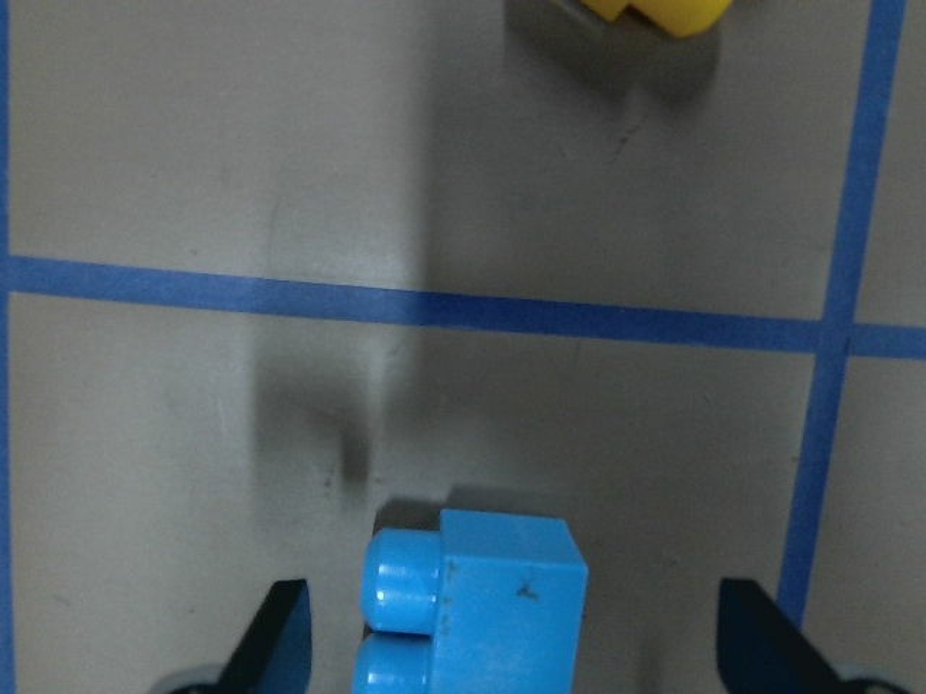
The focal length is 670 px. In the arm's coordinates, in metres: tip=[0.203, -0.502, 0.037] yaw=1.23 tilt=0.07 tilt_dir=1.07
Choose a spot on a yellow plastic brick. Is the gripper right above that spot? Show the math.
Yellow plastic brick: pixel (692, 22)
Where the gripper would land: (513, 570)
Gap right in the image: about 0.047 m
Gap up in the image: about 0.134 m
Image right, in the arm's axes = (cos(yaw), sin(yaw)) = (cos(1.23), sin(1.23)) = (0.334, 0.942)
Image up, in the arm's axes = (-sin(yaw), cos(yaw)) = (-0.942, 0.334)
Move = gap right * image right + gap up * image up = 0.047 * (0.334, 0.942) + 0.134 * (-0.942, 0.334) = (-0.111, 0.089) m
Goal = tip + move = (0.203, -0.502) + (-0.111, 0.089) = (0.092, -0.413) m
Distance to move = sqrt((-0.111)^2 + 0.089^2) = 0.142 m
Lined up (within 0.02 m)? 0.142 >= 0.02, so no
